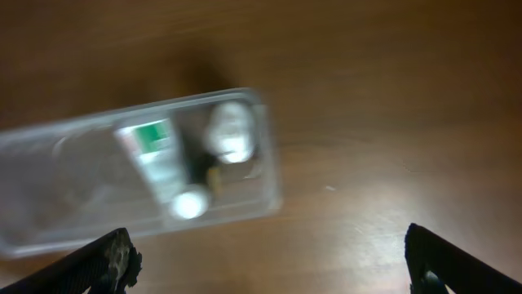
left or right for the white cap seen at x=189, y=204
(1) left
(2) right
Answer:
1
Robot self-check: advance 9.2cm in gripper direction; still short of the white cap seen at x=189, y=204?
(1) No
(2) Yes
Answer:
2
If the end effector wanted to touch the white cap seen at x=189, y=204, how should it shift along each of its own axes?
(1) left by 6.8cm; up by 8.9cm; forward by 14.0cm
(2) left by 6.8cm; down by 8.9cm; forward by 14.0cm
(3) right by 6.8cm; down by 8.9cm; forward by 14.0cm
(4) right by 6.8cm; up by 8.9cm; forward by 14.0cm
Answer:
2
